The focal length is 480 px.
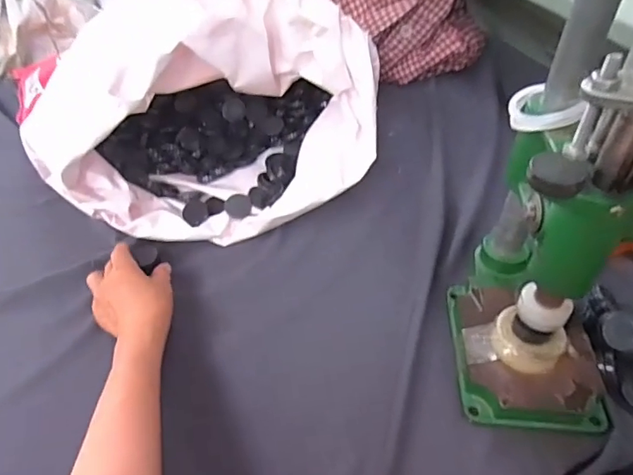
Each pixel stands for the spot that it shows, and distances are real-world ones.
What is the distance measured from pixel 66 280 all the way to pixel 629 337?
23.61 inches

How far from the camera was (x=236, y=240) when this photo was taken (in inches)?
23.68

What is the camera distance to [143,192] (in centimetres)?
61.3

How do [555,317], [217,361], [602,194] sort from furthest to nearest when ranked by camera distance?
[217,361] > [555,317] > [602,194]

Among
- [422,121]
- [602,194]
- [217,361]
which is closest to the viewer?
[602,194]

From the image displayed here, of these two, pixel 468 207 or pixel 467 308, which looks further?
pixel 468 207

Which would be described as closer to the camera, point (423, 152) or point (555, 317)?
point (555, 317)

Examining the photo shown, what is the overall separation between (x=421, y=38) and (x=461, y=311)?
1.606ft

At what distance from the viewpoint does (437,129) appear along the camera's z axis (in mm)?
726

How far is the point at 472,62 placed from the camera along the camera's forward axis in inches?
33.42

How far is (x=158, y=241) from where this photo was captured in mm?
587

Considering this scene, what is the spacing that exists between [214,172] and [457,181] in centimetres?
32.1

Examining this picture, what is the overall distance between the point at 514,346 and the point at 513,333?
1.2 centimetres

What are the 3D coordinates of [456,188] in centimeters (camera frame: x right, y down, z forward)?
(17.7, -6.4, 64.1)

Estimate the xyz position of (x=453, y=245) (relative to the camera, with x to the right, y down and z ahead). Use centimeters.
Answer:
(15.6, 0.8, 58.3)

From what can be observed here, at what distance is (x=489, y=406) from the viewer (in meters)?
0.454

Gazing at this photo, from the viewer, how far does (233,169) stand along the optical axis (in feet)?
2.153

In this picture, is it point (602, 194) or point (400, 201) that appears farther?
point (400, 201)

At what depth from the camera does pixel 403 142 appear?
0.723 m

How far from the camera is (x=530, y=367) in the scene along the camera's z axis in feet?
1.456

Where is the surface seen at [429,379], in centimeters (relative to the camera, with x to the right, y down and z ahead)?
(10.4, 13.3, 47.3)

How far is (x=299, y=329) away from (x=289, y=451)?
12.8 centimetres

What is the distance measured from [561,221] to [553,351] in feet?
0.479
